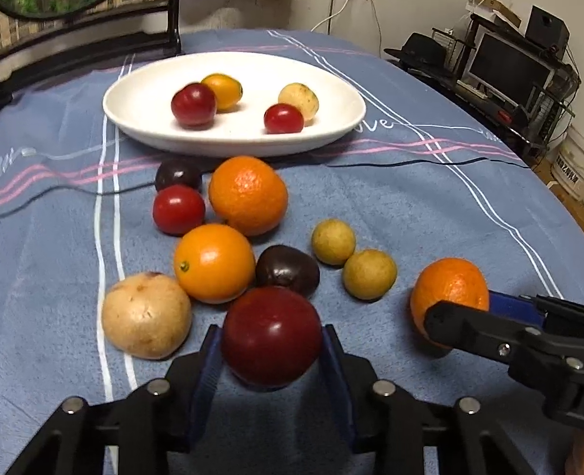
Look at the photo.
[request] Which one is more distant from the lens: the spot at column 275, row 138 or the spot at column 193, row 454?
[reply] Farther: the spot at column 275, row 138
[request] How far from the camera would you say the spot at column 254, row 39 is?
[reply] Maybe 19.0 inches.
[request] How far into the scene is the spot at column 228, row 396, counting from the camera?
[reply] Depth: 4.3 inches.
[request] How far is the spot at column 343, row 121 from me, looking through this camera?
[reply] Close to 10.3 inches.
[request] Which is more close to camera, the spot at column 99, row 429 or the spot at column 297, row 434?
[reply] The spot at column 99, row 429 is closer to the camera.
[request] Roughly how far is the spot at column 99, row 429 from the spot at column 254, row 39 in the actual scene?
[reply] Somewhere around 24.2 inches.
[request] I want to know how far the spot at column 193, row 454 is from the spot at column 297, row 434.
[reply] Roughly 1.7 inches.
